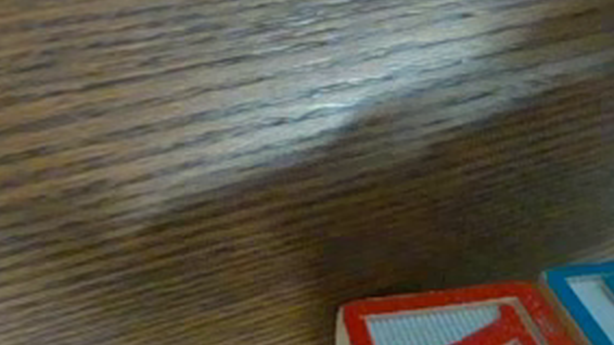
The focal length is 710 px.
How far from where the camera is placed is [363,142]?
0.294ft

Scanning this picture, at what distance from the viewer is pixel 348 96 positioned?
86 millimetres

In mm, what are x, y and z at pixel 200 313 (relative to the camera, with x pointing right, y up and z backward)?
(-14, -18, -91)

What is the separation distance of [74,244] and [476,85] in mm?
54

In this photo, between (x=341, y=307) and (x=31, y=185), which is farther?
(x=341, y=307)

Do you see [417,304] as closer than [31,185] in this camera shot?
No

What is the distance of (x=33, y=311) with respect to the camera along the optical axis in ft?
0.27

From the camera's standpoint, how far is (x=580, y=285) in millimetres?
97

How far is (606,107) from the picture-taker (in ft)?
0.34

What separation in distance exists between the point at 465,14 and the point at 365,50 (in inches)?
0.55

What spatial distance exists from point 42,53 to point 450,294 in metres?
0.06

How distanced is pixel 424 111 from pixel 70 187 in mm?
44

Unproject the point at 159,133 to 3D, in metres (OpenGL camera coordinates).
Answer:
(-0.016, 0.004, -0.078)

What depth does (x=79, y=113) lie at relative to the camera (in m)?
0.07

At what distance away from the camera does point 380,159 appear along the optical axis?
0.09m

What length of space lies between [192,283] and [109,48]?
32mm

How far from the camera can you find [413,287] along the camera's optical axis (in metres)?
0.10

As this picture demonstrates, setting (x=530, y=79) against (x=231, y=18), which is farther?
(x=530, y=79)

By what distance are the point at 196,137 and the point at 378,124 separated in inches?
0.93

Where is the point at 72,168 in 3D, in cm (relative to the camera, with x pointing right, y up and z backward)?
(-2.5, 0.0, -7.6)

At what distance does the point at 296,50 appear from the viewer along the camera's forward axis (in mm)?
80
